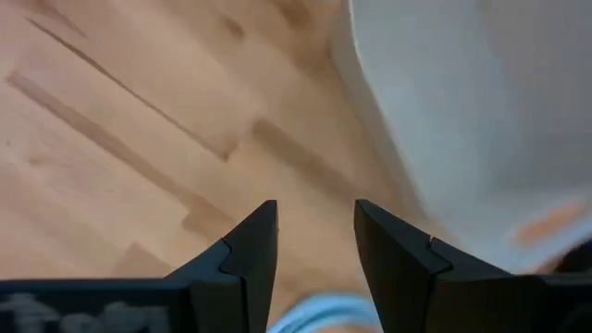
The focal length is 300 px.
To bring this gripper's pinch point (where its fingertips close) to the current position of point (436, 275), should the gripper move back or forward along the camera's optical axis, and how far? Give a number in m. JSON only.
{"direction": "back", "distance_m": 0.048}

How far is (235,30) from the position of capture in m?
0.223

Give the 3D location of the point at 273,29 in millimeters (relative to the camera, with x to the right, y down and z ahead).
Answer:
(-16, -102, 225)

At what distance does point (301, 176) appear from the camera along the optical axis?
0.231m

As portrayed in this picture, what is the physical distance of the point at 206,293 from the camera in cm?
4.0

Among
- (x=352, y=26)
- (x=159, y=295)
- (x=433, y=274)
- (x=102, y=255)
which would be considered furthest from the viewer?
(x=102, y=255)

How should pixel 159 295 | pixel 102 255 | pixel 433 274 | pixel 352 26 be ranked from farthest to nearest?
pixel 102 255 > pixel 352 26 > pixel 433 274 > pixel 159 295

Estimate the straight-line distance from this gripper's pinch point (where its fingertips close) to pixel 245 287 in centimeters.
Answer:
5.4

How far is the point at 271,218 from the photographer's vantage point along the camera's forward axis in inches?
3.54

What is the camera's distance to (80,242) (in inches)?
8.57

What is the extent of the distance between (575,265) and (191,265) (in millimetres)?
308

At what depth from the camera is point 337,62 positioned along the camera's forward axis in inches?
8.90

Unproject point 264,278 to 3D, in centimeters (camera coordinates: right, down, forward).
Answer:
(-0.8, 2.9, 7.7)

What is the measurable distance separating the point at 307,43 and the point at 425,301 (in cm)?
20.4

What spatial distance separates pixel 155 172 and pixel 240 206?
0.067 metres

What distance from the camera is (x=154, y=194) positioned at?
0.726ft

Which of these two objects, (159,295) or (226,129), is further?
(226,129)

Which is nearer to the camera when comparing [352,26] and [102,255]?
[352,26]

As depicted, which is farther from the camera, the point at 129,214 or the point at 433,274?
the point at 129,214

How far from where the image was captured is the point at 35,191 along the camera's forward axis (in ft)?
0.702

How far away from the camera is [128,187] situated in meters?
0.220

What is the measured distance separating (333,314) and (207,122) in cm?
17.5

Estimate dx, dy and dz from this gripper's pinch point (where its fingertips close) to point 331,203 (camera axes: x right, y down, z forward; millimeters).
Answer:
(18, 12, 124)

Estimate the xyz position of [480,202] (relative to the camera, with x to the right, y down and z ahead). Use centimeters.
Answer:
(14.5, 2.9, 23.3)

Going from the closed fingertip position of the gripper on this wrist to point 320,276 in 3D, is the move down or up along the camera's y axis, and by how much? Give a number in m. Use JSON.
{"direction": "down", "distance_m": 0.069}

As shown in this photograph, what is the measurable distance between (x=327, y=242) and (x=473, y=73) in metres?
0.175
